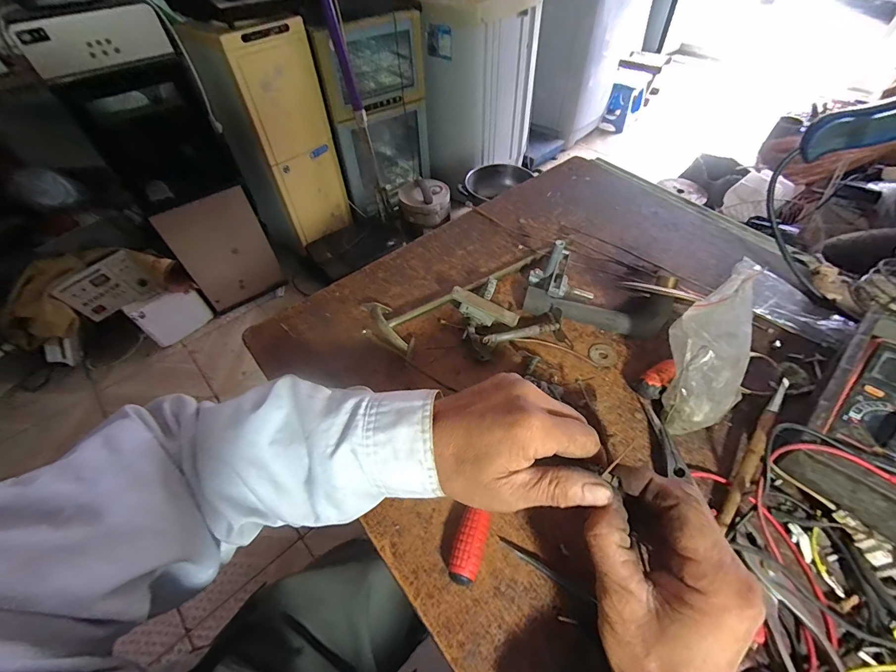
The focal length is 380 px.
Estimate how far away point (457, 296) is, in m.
0.445
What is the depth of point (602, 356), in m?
0.405
